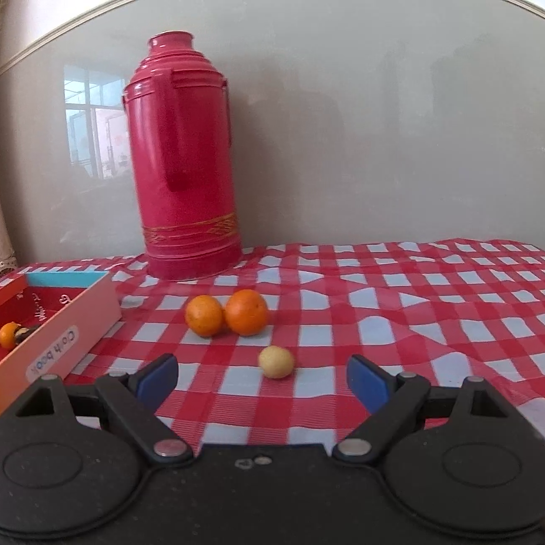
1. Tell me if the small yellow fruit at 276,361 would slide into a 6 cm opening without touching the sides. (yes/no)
yes
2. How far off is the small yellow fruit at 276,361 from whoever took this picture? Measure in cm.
about 20.7 cm
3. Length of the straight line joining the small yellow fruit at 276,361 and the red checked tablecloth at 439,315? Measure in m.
about 0.161 m
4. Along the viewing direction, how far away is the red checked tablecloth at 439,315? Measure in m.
about 0.254 m
